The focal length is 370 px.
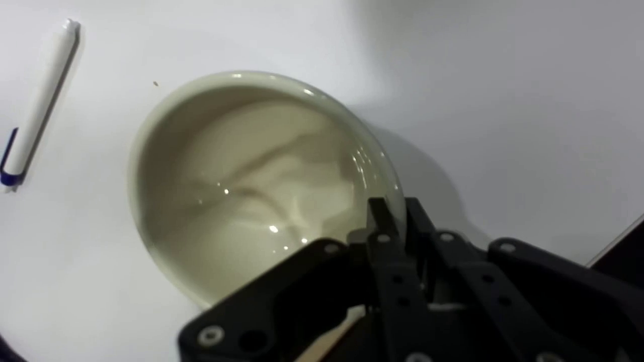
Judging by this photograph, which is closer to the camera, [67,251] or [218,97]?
[218,97]

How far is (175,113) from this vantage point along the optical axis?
0.536 feet

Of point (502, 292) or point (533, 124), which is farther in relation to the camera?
point (533, 124)

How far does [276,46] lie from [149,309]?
0.735 feet

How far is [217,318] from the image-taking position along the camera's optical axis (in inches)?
3.53

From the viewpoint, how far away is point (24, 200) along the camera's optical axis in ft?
0.906

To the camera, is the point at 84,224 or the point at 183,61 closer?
the point at 183,61

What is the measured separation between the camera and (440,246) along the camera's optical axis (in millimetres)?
123

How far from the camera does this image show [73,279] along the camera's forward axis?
0.963 feet

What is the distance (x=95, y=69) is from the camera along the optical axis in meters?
0.229

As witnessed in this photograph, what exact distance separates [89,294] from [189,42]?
0.220 metres

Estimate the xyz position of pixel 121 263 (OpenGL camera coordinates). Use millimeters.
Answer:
(-153, -61, -278)

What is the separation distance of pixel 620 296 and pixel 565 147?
116mm

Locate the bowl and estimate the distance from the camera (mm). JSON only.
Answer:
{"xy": [252, 176], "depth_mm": 207}

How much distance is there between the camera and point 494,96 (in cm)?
19.0

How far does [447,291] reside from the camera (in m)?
0.111

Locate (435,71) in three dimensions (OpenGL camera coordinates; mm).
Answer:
(57, 58, -191)

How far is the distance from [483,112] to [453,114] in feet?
0.048
